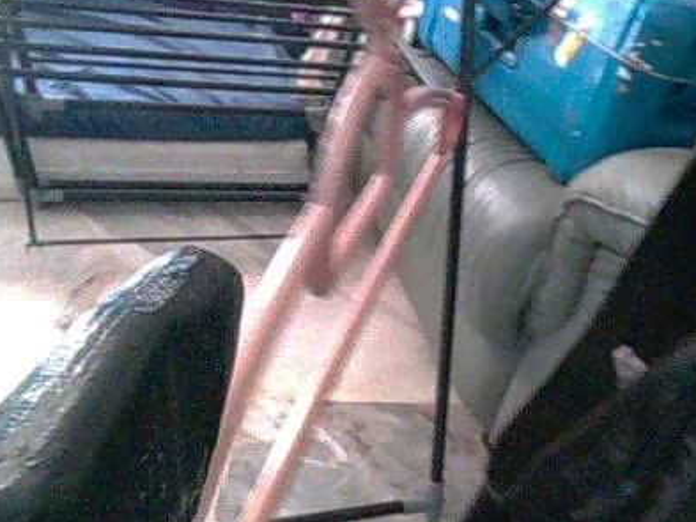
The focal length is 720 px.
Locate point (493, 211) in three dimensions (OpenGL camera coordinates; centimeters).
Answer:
(18.5, 6.4, -89.7)

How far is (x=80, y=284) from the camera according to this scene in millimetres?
1259

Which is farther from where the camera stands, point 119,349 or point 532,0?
point 532,0

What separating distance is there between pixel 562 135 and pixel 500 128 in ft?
0.455

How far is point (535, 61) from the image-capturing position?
35.92 inches

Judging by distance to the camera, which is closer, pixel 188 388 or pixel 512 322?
pixel 188 388

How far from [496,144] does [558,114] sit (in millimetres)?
112

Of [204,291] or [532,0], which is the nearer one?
[204,291]

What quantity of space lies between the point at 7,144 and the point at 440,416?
2.894 feet

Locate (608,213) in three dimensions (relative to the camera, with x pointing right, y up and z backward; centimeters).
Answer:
(28.0, 5.2, -74.7)

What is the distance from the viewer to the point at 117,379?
0.224 ft

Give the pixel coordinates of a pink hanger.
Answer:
(367, 156)

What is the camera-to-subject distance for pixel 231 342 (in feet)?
0.314

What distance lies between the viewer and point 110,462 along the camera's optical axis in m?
0.065

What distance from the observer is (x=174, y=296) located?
81 mm

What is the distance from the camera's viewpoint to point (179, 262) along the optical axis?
9.3 cm

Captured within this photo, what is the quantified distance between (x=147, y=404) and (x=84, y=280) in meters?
1.271

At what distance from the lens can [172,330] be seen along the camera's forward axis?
0.076 metres
